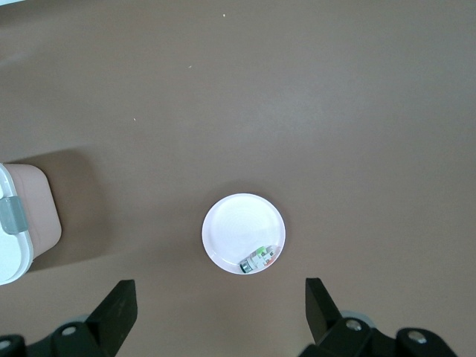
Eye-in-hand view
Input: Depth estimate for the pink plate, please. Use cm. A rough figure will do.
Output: About 65 cm
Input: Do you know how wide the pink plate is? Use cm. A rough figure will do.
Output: About 19 cm
